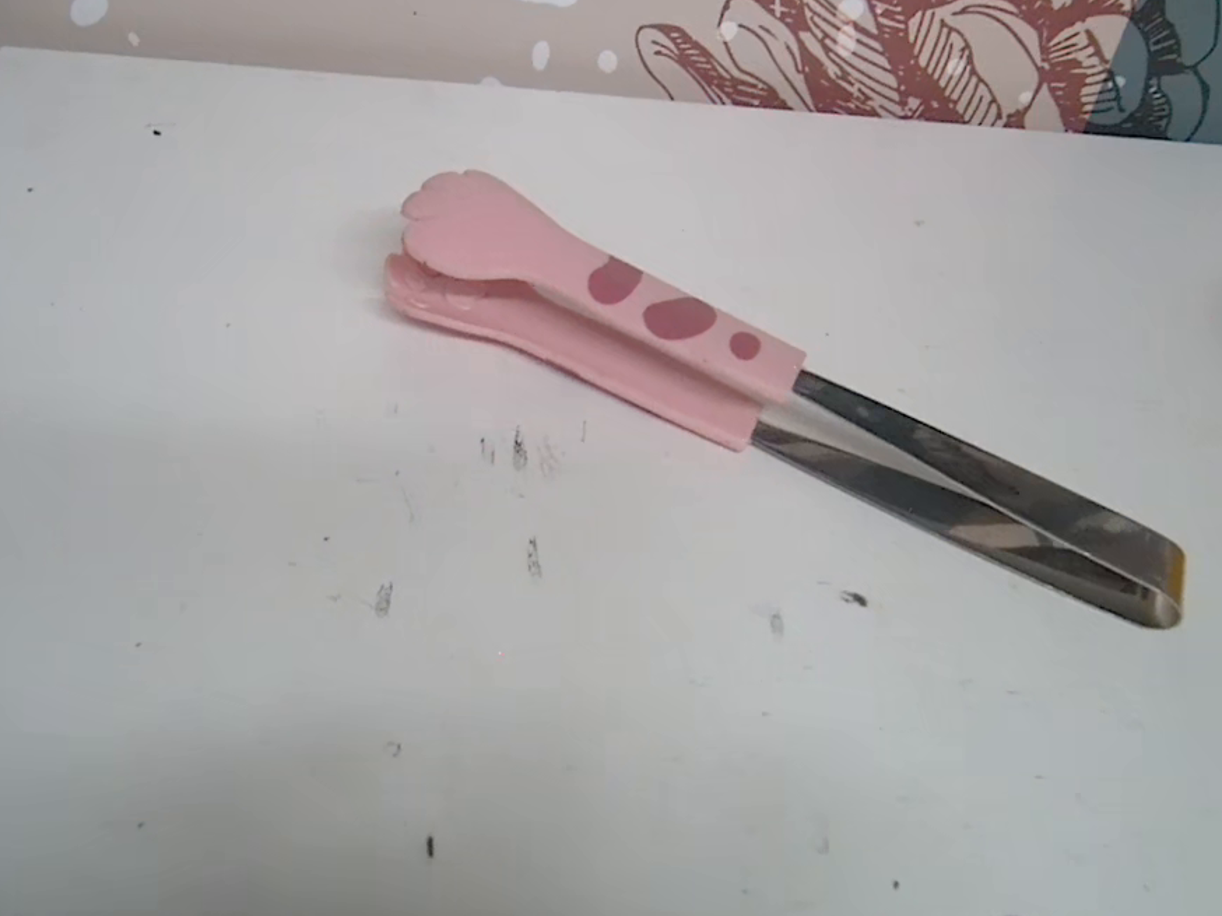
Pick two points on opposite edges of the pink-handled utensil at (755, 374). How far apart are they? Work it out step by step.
True size ≈ 22.5 cm
Edges: (406, 227), (1182, 554)
Size in the image = √((1182 - 406)² + (554 - 227)²) = 842 px
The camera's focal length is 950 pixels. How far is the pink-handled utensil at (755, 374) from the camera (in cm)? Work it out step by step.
Depth = focal length × true size / size in the image = 950 × 22.5 / 842 = 25.4 cm
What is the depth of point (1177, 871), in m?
0.201
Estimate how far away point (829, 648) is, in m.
0.234
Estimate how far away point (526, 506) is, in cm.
25.9
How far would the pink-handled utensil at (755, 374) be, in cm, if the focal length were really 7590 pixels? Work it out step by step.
Depth = focal length × true size / size in the image = 7590 × 22.5 / 842 = 202.8 cm
